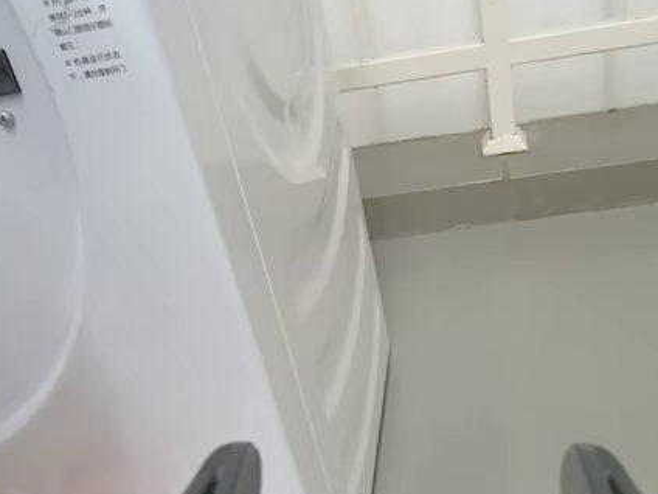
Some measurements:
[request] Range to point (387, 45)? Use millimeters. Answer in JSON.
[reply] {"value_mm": 1389}
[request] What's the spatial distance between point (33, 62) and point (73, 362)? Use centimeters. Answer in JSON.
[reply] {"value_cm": 17.4}
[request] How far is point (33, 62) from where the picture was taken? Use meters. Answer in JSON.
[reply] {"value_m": 0.420}
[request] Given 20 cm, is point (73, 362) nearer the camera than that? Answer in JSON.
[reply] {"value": false}
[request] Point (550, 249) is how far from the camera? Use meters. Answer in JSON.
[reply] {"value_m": 1.182}
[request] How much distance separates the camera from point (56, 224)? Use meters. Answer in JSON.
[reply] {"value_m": 0.461}
